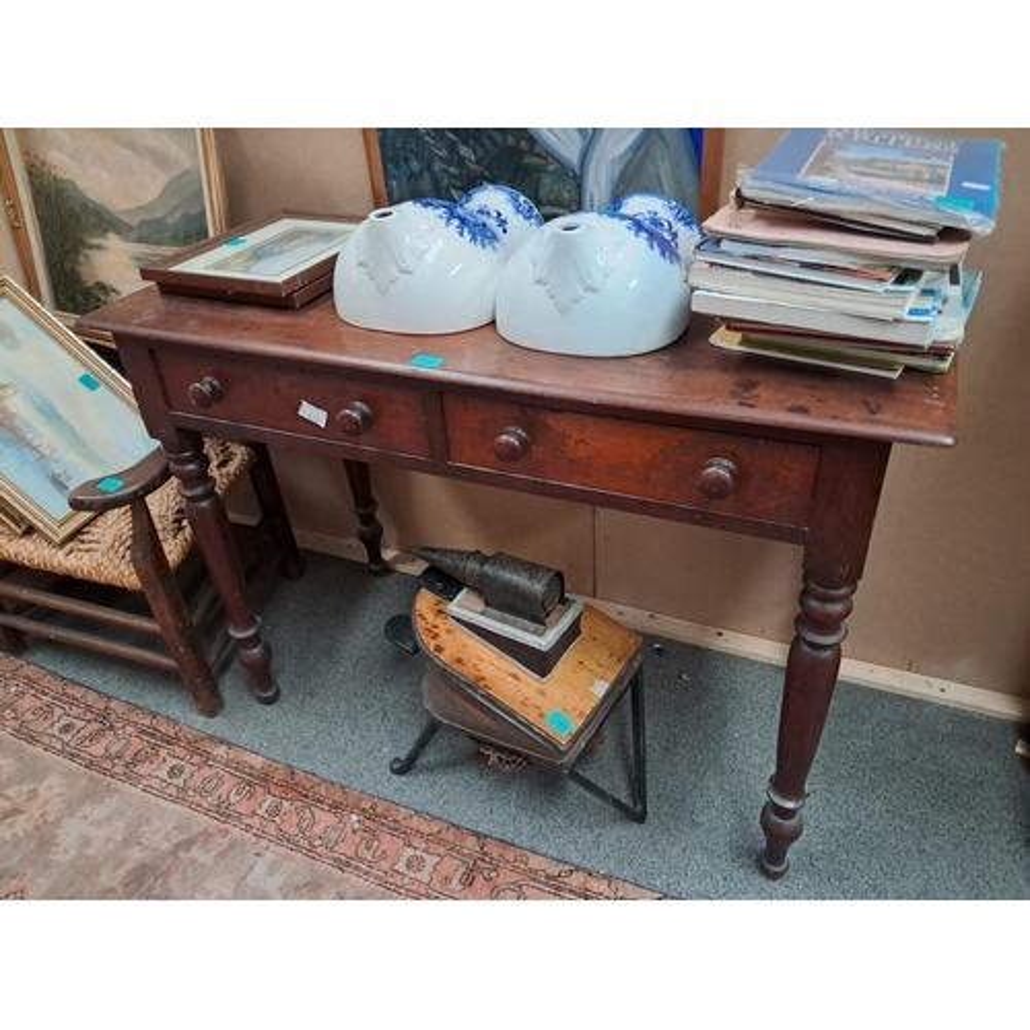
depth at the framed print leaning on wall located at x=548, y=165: 1851 mm.
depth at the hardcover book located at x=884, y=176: 1427 mm.
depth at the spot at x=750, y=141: 1739 mm.
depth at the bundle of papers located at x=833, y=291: 1403 mm.
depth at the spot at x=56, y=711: 2204 mm.
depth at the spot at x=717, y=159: 1756 mm.
